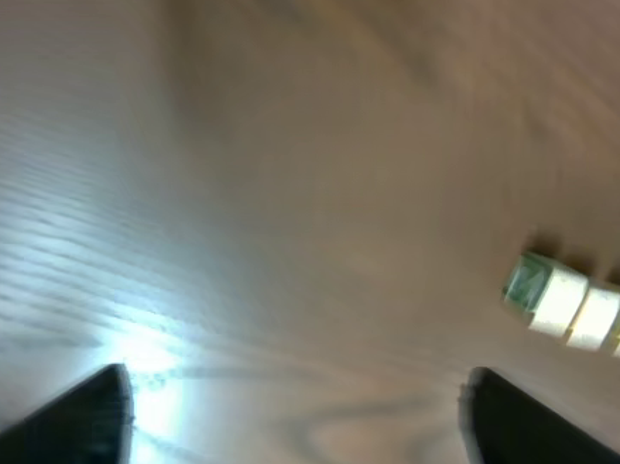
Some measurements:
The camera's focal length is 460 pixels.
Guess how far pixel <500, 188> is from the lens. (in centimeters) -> 27.8
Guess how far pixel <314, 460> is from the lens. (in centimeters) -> 30.3
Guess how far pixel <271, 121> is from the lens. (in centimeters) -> 22.4
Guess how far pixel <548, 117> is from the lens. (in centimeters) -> 27.3
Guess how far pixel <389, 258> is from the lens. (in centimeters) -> 27.0
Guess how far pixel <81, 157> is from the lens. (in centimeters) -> 20.4
